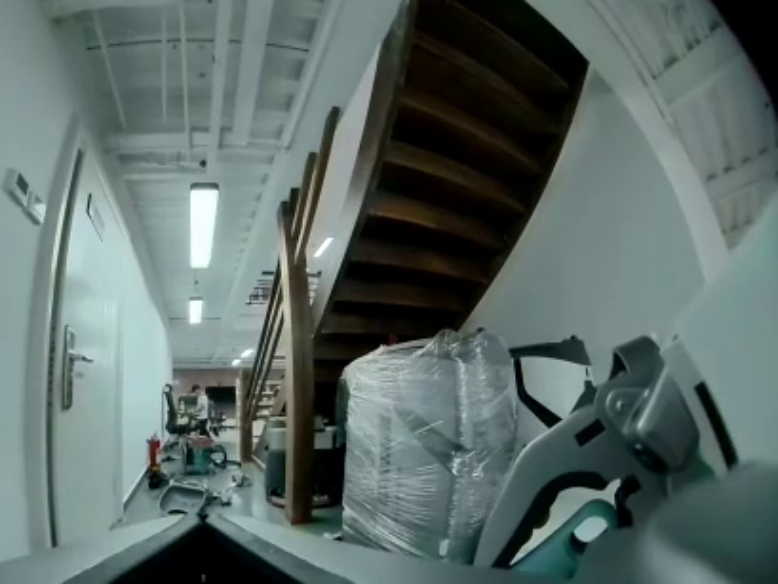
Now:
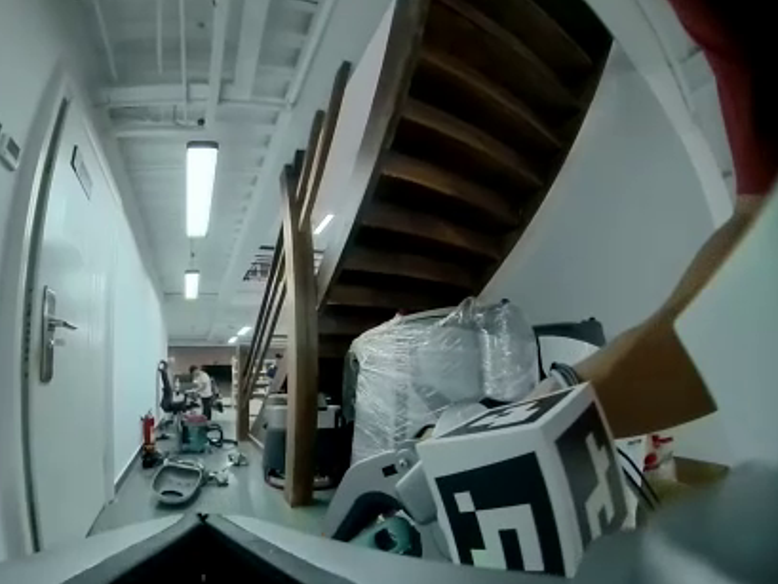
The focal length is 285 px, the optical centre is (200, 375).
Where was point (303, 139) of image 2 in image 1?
[297, 178]
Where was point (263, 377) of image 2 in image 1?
[266, 398]
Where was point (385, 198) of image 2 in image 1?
[372, 235]
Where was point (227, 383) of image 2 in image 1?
[231, 404]
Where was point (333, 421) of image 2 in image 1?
[331, 442]
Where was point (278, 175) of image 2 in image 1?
[275, 211]
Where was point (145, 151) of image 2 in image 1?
[151, 190]
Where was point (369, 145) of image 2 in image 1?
[357, 186]
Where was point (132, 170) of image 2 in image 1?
[139, 206]
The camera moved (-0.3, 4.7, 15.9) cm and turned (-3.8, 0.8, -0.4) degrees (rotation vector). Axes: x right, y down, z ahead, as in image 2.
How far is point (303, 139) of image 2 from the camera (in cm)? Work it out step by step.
In image 1: (297, 178)
Lens distortion: too large to triangulate
Depth by eye ≈ 170.5 cm
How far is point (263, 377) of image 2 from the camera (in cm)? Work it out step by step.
In image 1: (266, 398)
Lens distortion: small
With the camera's turn undone = (266, 398) rotated by (3.8, -0.8, 0.4) degrees = (262, 379)
Shift in y = 379 − 377 = 2 px, too small to triangulate
Depth by eye ≈ 295.1 cm
